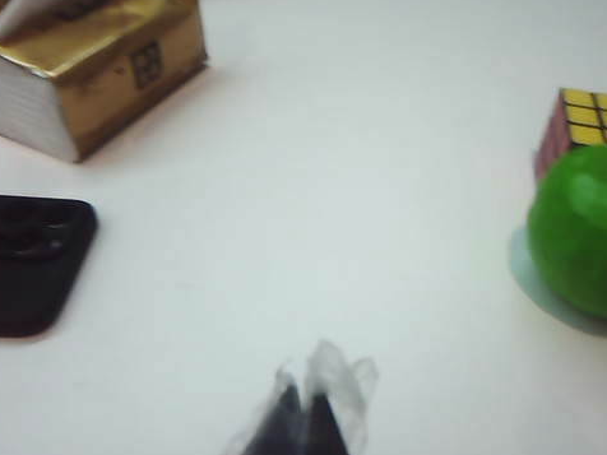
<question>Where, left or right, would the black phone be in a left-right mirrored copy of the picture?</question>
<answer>Right.</answer>
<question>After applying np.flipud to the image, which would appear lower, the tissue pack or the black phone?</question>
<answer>The tissue pack.</answer>
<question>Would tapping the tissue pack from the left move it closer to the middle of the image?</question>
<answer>Yes.</answer>
